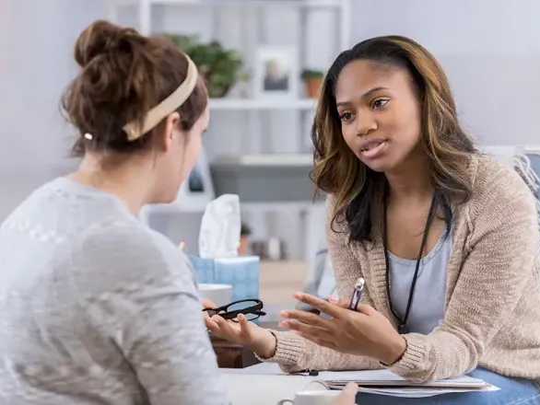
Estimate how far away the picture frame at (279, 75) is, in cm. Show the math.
Edges: (276, 45), (276, 98)
Real span ≈ 20.6 cm
Span in pixels = 98 − 45 = 53 px
Focal length ≈ 1890 px
Distance from the camera = focal length × real span / span in pixels = 1890 × 20.6 / 53 = 734.6 cm
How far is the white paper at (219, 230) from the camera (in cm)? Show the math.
Edges: (223, 194), (217, 258)
Real span ≈ 12.6 cm
Span in pixels = √((223 − 217)² + (258 − 194)²) = 64 px
Distance from the camera = focal length × real span / span in pixels = 1890 × 12.6 / 64 = 372.1 cm
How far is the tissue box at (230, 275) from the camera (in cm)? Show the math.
Edges: (195, 278), (259, 278)
Real span ≈ 12.2 cm
Span in pixels = 259 − 195 = 64 px
Distance from the camera = focal length × real span / span in pixels = 1890 × 12.2 / 64 = 360.3 cm
